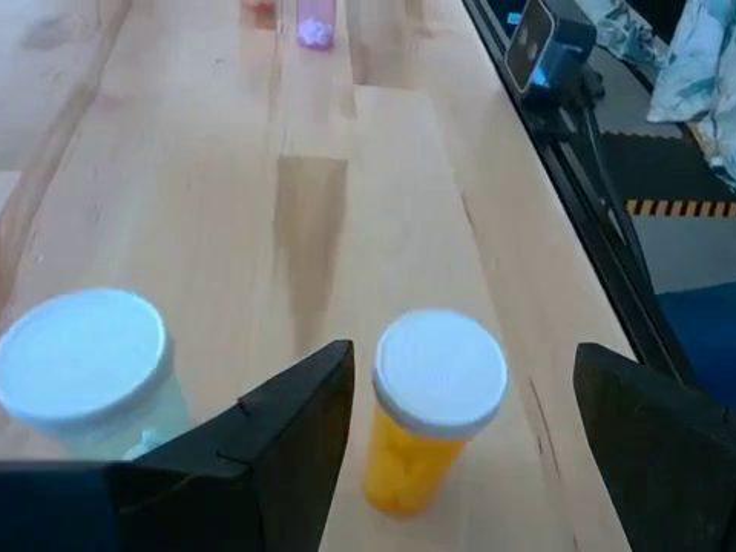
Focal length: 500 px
Question: If the pale green bottle seen at (82,376) were moved to the opposite side of the gripper, would it then be to the left of the gripper from the camera's view?
Answer: No

Question: A cursor meant for the upright orange bottle seen at (439,407) was placed on the pale green bottle seen at (82,376) by mistake. Which direction, as seen in this photo, corrects it: left or right?
Answer: Right

